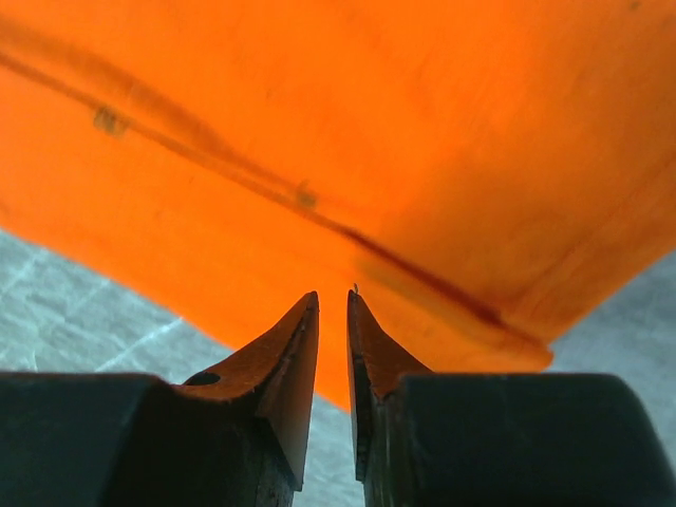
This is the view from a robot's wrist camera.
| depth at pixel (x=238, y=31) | 131 mm |
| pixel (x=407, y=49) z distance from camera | 121 mm |
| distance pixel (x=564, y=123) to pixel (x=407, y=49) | 50 mm |
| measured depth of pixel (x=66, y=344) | 276 mm |
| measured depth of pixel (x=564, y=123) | 119 mm |
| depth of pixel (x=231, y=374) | 78 mm |
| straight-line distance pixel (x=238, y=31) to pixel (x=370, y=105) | 48 mm |
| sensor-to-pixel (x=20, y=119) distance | 170 mm |
